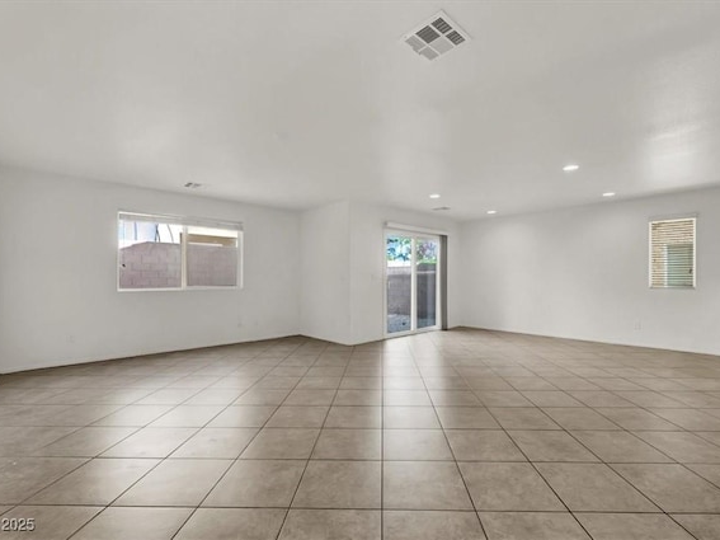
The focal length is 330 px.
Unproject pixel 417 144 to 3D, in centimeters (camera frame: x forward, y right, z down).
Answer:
(347, 60, -132)

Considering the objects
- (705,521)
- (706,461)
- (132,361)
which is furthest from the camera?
(132,361)

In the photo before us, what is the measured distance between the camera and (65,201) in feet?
15.5

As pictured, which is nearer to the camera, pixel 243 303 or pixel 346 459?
pixel 346 459

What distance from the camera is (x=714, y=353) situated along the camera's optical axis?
491 cm

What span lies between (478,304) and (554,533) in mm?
6667

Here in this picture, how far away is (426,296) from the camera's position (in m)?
7.54

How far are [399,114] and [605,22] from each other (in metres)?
1.46

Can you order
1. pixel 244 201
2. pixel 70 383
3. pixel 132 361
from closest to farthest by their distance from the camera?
1. pixel 70 383
2. pixel 132 361
3. pixel 244 201

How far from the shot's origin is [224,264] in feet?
20.8

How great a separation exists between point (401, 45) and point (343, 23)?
1.21ft

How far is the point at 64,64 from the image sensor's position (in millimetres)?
2227

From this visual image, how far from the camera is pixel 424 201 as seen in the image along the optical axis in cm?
610

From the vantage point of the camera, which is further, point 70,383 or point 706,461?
point 70,383

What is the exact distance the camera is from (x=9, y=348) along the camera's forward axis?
4331 mm

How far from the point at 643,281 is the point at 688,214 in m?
1.22

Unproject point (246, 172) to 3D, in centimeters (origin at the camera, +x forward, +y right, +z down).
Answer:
(447, -149, -130)

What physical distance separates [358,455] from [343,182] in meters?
3.66

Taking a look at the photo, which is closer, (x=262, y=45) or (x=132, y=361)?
(x=262, y=45)

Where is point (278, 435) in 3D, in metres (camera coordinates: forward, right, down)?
(2.59, -0.62, 1.27)

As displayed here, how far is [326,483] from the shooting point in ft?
6.51

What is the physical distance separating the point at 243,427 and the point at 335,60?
2794mm

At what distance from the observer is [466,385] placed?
3713mm
